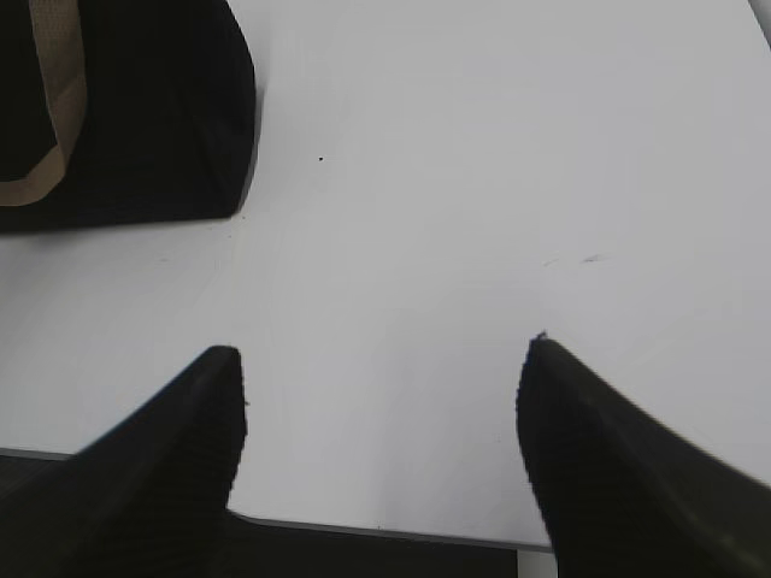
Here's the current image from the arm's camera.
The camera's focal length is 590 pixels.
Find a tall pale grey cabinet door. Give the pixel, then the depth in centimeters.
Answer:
No tall pale grey cabinet door in this image
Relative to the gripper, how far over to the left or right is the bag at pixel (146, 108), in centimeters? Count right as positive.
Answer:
-14.5
